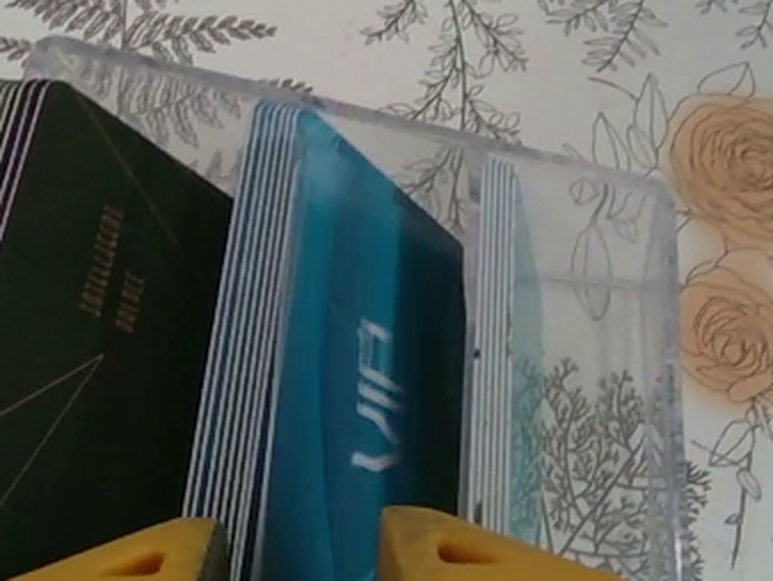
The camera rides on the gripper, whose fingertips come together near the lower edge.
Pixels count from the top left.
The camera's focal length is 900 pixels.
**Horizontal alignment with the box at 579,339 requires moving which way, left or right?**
right

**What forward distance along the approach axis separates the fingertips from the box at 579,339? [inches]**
3.3 inches

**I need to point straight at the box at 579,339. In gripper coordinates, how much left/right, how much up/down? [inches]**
right by 2.2 inches, down by 1.0 inches

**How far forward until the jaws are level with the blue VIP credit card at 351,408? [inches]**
1.1 inches

